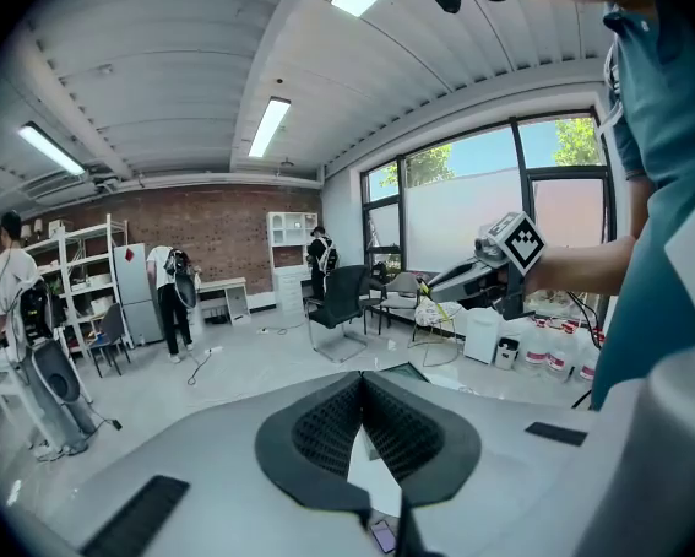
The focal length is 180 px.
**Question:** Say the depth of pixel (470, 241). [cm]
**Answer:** I'd estimate 239.9 cm.

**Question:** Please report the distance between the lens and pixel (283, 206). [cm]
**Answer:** Pixel (283, 206) sits about 426.5 cm away.

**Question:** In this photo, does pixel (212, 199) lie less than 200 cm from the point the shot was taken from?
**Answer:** No

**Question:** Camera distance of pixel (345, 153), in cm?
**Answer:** It's about 358.2 cm away.

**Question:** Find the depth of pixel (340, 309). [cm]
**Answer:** 213.2 cm.

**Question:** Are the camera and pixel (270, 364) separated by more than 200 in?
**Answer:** No

